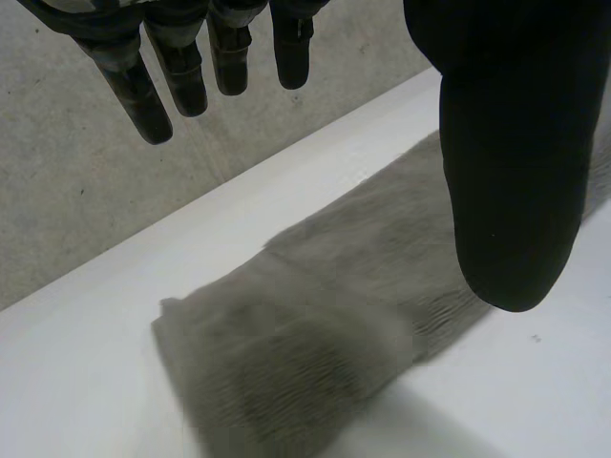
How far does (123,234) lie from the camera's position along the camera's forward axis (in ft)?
2.06

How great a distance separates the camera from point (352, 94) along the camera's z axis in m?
0.82

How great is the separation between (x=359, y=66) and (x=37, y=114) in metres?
0.61

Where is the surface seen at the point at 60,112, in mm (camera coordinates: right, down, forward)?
(-365, -178, 551)

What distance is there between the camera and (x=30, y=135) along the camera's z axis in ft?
1.76

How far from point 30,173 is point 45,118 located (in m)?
0.08

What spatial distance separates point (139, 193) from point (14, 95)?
0.21m

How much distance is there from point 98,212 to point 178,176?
0.14 m

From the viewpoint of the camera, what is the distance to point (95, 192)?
59.5 cm

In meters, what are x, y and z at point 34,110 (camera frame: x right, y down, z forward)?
(-0.392, -0.176, 0.535)

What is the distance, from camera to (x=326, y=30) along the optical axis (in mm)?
759

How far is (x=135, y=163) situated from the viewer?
61.7cm

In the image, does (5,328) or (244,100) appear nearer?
(5,328)

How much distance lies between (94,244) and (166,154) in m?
0.19

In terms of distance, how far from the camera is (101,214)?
1.985 ft

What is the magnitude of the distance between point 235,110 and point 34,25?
0.31m

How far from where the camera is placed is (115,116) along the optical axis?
59.0cm

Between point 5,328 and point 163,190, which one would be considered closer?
point 5,328

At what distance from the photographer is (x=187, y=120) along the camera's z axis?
25.45 inches

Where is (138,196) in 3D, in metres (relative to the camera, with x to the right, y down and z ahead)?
(-0.282, -0.061, 0.629)
